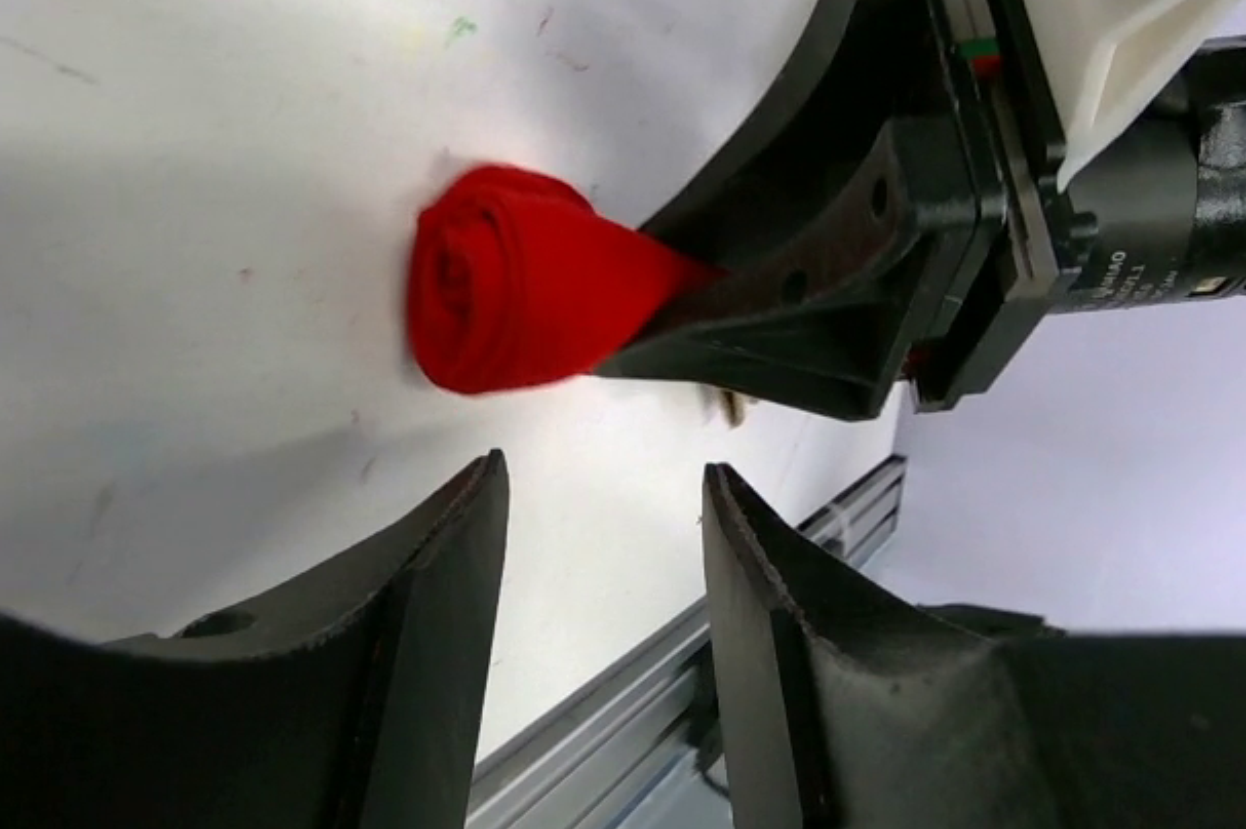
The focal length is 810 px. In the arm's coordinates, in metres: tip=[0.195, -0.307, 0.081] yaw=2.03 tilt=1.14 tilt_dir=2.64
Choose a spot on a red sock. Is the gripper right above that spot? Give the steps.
Red sock: pixel (530, 288)
Where the gripper would land: (345, 407)
Error right in the picture ≈ 0.020 m
Error up in the picture ≈ 0.028 m
Picture right, in the arm's axes = (cos(yaw), sin(yaw)) = (cos(2.03), sin(2.03)) = (-0.443, 0.896)
Picture up, in the arm's axes = (-sin(yaw), cos(yaw)) = (-0.896, -0.443)
Move = error right · picture right + error up · picture up = 0.020 · (-0.443, 0.896) + 0.028 · (-0.896, -0.443) = (-0.034, 0.006) m
New position = tip + move = (0.195, -0.307) + (-0.034, 0.006) = (0.161, -0.301) m
Length of the move = √((-0.034)² + 0.006²) = 0.035 m
Lined up (within 0.02 m)? 0.035 ≥ 0.02, so no
